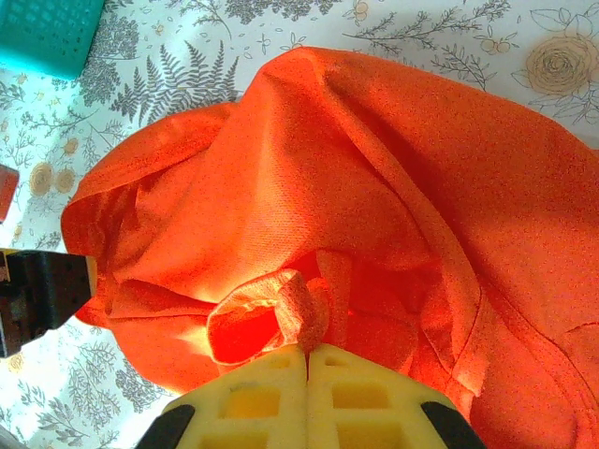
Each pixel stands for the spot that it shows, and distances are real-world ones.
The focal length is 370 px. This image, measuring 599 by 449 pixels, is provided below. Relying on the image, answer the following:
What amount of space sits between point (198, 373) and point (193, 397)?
24.4 cm

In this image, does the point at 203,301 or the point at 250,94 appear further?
the point at 203,301

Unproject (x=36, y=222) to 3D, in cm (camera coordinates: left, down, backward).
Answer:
(29.9, -0.2, -40.8)

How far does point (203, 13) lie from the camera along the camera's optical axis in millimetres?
358

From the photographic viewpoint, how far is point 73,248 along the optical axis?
0.33 metres

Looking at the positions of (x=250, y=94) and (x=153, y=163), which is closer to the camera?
(x=250, y=94)

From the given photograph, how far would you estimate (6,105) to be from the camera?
455mm

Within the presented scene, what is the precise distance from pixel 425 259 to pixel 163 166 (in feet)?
0.76

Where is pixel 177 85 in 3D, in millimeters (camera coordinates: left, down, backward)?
(123, -137, -358)

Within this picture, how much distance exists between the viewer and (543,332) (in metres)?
0.21

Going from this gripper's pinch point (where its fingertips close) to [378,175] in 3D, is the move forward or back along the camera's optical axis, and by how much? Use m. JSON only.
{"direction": "forward", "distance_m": 0.088}

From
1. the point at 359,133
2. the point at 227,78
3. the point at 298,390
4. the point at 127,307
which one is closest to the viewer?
the point at 298,390

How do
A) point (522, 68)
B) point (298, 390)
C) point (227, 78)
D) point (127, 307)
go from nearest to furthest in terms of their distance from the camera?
point (298, 390), point (522, 68), point (127, 307), point (227, 78)

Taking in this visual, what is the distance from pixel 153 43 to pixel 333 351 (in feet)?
1.31

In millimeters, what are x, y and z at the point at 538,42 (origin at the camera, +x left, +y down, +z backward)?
(-162, -125, -248)

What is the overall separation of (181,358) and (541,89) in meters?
0.33

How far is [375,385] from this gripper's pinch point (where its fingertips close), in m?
0.03

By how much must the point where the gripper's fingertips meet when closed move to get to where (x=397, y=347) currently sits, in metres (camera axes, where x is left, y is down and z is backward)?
(-0.051, 0.032, -0.108)

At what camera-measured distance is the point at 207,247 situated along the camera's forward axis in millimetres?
235

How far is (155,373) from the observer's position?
29.5cm

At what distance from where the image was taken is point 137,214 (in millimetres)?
327

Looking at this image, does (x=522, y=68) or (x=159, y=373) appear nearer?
(x=522, y=68)

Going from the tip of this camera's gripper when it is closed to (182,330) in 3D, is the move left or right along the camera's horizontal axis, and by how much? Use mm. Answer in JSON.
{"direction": "left", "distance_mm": 92}

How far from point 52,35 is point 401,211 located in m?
0.39

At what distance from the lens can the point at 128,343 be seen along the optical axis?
0.970ft

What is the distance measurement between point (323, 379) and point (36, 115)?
50.8 cm

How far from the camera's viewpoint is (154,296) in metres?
0.29
